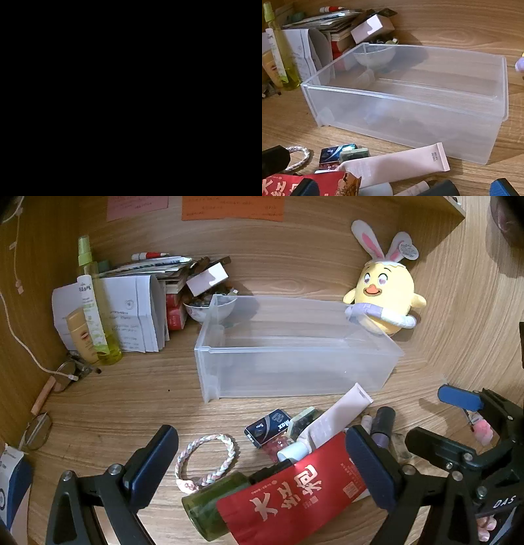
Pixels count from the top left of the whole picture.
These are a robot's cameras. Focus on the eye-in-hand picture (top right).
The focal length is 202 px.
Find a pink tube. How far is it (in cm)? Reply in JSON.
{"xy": [398, 162], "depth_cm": 20.8}
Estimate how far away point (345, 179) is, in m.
0.169
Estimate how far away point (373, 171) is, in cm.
20.7
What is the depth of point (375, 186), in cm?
19.6
